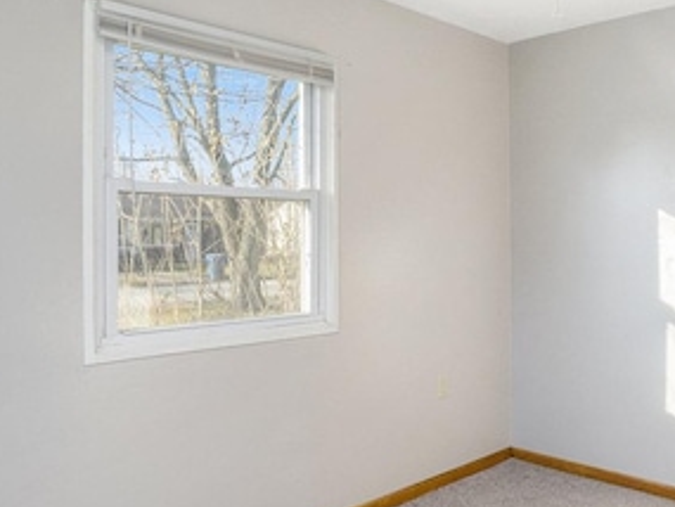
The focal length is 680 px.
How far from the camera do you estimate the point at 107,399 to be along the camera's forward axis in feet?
8.15

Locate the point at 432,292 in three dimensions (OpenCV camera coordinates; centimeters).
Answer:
(51, 20, 348)

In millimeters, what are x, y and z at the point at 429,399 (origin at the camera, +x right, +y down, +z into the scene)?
(494, 746, 3480)

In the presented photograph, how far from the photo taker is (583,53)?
3.47 m

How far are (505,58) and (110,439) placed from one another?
283cm

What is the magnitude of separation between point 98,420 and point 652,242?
8.35 feet

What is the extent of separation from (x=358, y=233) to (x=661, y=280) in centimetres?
152

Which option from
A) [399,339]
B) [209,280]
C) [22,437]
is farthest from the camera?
[399,339]

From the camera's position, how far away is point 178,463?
264 cm

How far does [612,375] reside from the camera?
133 inches

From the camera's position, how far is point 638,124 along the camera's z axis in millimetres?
3241

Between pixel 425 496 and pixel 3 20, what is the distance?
266cm

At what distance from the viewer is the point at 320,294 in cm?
309

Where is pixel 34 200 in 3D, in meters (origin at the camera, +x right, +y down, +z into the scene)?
(-0.92, -0.17, 2.34)

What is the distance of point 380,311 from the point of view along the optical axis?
128 inches

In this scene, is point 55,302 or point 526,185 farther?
point 526,185

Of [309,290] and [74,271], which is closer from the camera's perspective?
[74,271]

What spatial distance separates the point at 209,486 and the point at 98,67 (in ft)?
5.12

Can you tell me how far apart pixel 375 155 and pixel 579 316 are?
1425mm

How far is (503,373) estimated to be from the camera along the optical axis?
387cm

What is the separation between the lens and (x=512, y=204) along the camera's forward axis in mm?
3880

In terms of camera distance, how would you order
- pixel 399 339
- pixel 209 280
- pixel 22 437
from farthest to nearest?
pixel 399 339 > pixel 209 280 > pixel 22 437
